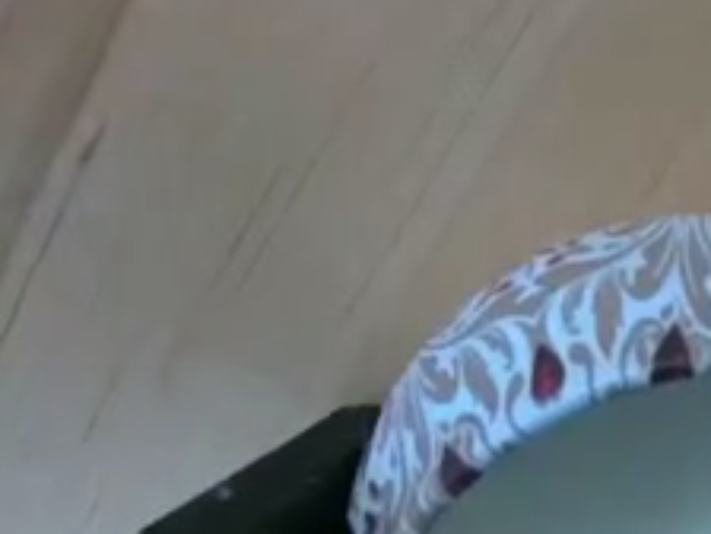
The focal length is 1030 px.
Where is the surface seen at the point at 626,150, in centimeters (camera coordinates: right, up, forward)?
(1.9, 0.8, 7.2)

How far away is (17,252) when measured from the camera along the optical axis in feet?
0.28

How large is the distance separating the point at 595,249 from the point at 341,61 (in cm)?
2.2

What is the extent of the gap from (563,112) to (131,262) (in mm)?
34

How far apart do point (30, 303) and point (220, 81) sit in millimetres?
24

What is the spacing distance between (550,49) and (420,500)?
0.03 meters

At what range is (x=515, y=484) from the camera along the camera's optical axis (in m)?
0.08

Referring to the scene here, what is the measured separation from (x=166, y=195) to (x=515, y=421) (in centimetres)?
3.1

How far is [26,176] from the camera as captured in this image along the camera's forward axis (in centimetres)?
8.2

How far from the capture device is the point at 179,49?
7.6 cm

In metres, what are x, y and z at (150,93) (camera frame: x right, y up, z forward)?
(-0.014, 0.012, 0.077)

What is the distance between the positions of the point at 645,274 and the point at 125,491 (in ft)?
0.16

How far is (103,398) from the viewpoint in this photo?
88 mm

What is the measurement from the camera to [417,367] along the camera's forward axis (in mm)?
80

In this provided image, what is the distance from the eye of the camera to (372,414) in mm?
89

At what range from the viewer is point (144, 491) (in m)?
0.09

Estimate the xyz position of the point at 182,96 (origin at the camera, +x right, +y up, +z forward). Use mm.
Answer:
(-12, 12, 77)

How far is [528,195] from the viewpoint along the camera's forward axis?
75 mm
